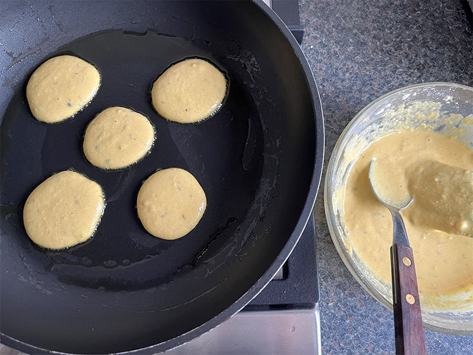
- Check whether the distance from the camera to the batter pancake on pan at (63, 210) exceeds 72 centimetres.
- No.
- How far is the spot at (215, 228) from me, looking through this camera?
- 46.3 centimetres.
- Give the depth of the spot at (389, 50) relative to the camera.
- 52.5 centimetres.
